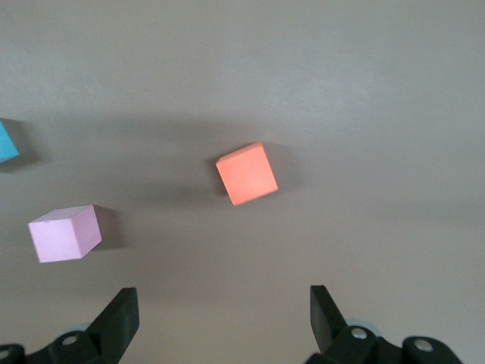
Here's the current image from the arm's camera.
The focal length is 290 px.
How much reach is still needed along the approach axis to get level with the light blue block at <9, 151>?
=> Something like 10.5 inches.
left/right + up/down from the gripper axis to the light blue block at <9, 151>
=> You'd move 12.7 inches left and 3.0 inches up.
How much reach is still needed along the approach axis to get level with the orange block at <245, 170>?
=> Something like 8.5 inches.
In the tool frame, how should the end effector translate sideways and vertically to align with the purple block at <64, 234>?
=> The gripper should go 9.1 inches left and 1.4 inches down.
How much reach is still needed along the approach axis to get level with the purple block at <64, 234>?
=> Something like 9.1 inches.
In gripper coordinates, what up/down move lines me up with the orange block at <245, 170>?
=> The TCP, moving up or down in the tool frame to center on the orange block at <245, 170>, needs to go 2.0 inches up.
